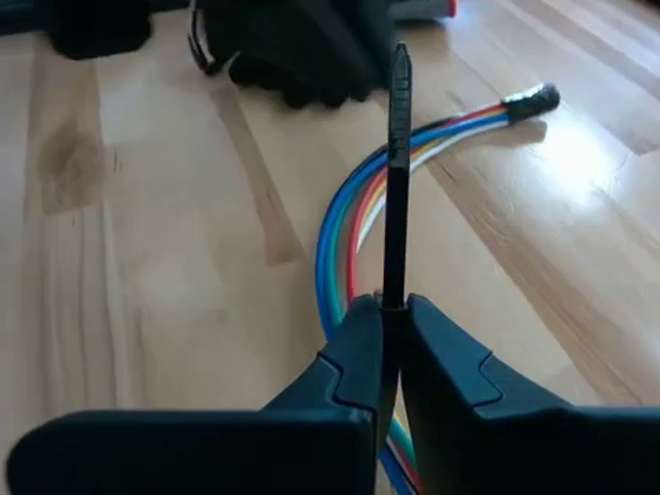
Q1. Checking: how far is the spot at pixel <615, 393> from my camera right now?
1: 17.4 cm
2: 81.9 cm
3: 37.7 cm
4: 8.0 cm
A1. 1: 17.4 cm

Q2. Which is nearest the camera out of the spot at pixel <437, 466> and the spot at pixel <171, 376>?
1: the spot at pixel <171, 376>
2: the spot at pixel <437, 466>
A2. 2: the spot at pixel <437, 466>

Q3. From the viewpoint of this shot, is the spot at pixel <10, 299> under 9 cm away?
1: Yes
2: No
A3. 2: No

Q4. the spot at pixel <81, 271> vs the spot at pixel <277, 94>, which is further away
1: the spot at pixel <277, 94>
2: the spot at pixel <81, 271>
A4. 1: the spot at pixel <277, 94>

